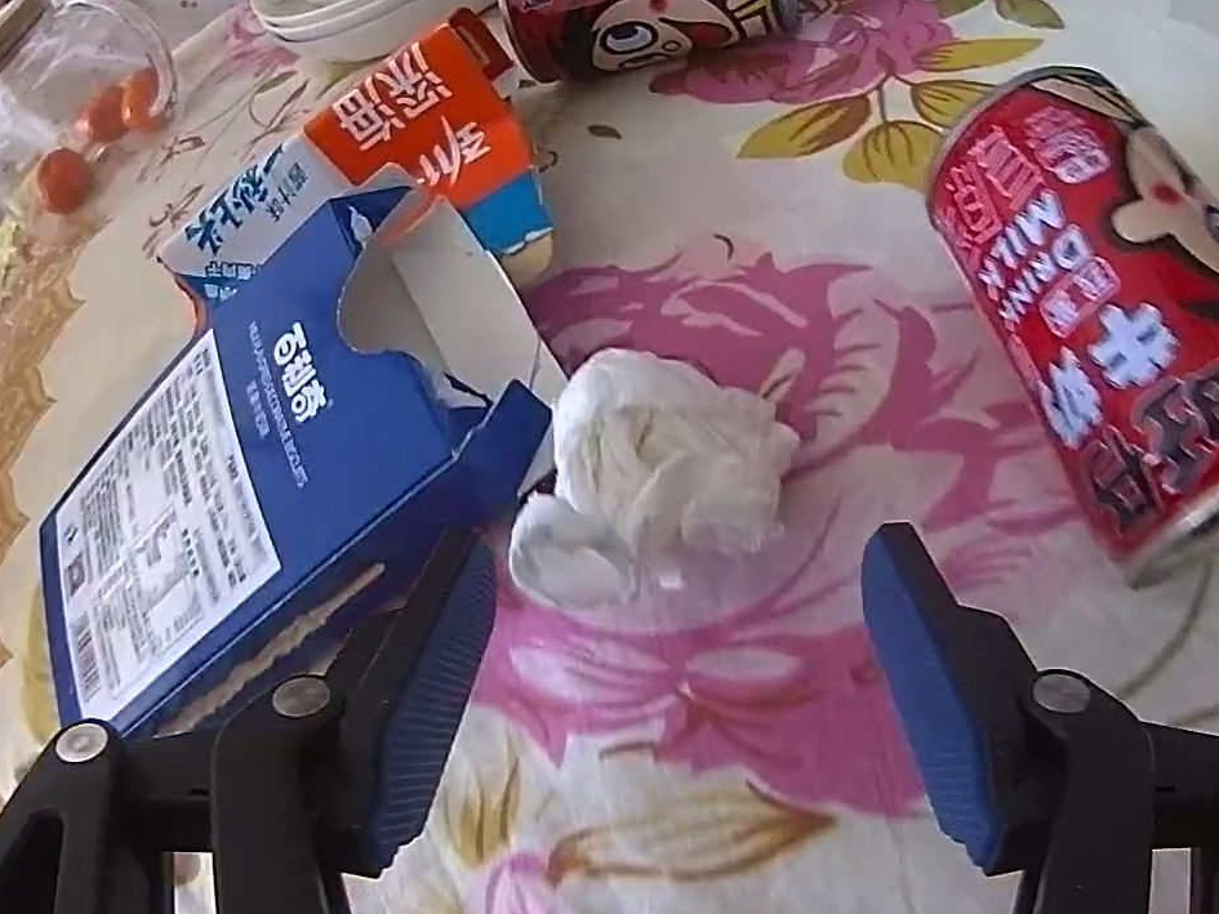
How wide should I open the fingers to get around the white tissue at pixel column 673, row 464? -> 3.9 centimetres
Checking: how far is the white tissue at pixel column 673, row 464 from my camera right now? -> 13.3 centimetres
